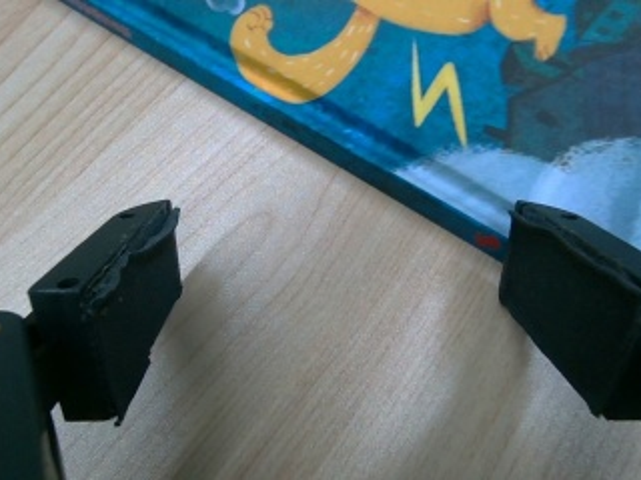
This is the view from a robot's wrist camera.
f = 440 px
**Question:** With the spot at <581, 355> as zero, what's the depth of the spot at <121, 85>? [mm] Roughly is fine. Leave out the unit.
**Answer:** 57

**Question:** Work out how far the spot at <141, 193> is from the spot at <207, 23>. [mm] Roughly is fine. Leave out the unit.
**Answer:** 60

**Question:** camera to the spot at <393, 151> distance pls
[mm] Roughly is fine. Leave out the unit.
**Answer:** 103

